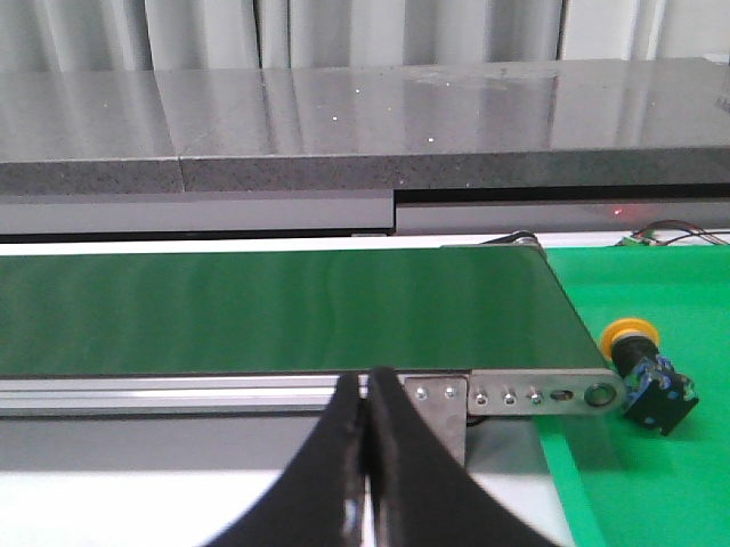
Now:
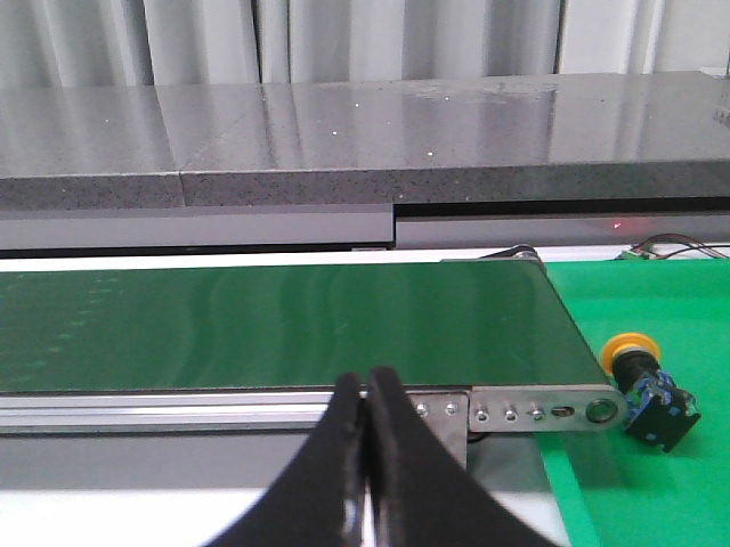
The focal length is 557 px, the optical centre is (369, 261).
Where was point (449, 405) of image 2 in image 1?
[449, 388]
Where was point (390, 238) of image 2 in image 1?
[390, 224]
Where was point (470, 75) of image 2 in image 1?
[472, 61]
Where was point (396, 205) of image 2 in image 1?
[396, 191]
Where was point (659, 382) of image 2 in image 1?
[658, 367]
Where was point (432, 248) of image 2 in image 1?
[433, 234]
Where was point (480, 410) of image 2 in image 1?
[479, 394]
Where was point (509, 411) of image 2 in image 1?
[508, 395]
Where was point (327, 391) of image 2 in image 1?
[328, 375]
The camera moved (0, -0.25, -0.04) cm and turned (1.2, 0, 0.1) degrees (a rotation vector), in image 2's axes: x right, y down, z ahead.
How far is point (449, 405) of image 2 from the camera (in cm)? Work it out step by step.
Same point in image 1: (449, 388)
Lens distortion: small
Corrected for the turn = (449, 388) rotated by (-1.2, 0, -0.1) degrees = (450, 400)
Disparity in y = 400 − 405 = -5 px, too small to triangulate
Estimated depth ≈ 30.4 cm
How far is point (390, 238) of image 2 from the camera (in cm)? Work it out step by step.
Same point in image 1: (390, 224)
Lens distortion: small
Corrected for the turn = (390, 224) rotated by (-1.2, 0, -0.1) degrees = (390, 236)
Disparity in y = 236 − 238 = -2 px, too small to triangulate
Estimated depth ≈ 62.7 cm
